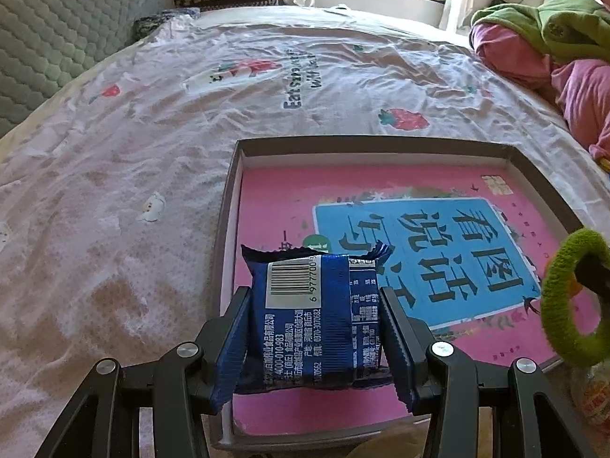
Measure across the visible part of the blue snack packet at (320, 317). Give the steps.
True span ≈ 4.9 cm
Edges: (249, 317), (378, 317)
Span in pixels = 378 - 249 = 129 px
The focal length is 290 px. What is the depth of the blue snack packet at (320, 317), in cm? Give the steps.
Depth = focal length × true span / span in pixels = 290 × 4.9 / 129 = 11.0 cm
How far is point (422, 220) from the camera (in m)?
0.22
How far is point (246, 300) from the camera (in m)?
0.11
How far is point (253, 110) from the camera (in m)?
0.33
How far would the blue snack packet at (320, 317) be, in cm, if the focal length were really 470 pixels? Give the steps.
Depth = focal length × true span / span in pixels = 470 × 4.9 / 129 = 17.9 cm
